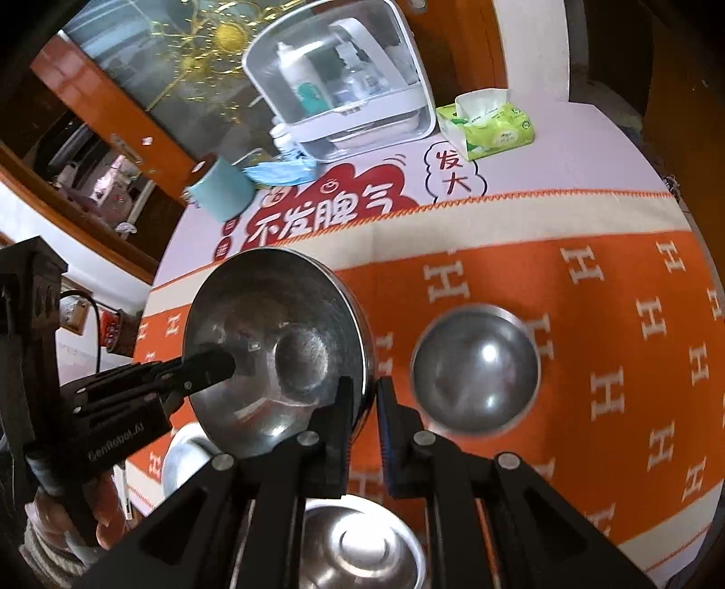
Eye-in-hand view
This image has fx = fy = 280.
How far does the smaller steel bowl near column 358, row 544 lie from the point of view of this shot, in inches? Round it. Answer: approximately 9 inches
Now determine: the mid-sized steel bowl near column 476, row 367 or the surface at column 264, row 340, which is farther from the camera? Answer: the mid-sized steel bowl near column 476, row 367
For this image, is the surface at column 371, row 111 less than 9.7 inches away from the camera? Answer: no
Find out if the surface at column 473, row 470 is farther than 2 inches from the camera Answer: yes
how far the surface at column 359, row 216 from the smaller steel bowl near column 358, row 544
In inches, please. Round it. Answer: approximately 17 inches
